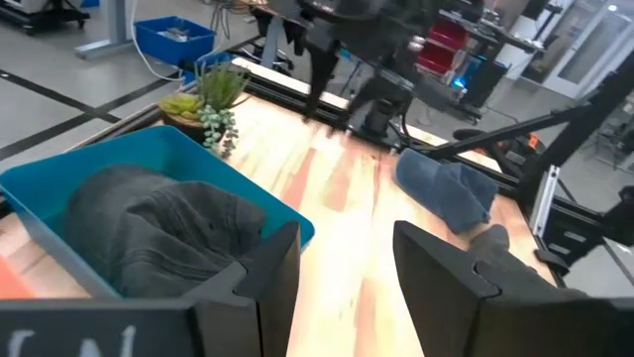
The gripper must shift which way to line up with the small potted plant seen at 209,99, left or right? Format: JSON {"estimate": "left"}
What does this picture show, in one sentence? It shows a robot gripper's view of a wooden table with a bin of fabric, loose cloth and a succulent planter, set in a workshop-like room.
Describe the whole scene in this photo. A wooden tabletop holds a teal bin with dark fabric inside, a planter of succulents, and some bundled blue and grey cloth. Black gripper fingers show at the bottom edge, and another dark, blurry robot arm or gripper is near the top. Behind the table is a workspace with a grey floor, a blue bin and assorted equipment.
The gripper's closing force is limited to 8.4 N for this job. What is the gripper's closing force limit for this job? 8.4 N
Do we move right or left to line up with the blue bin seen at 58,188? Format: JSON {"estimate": "left"}
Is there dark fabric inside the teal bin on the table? Yes, there is.
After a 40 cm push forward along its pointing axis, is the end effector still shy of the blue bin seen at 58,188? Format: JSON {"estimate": false}
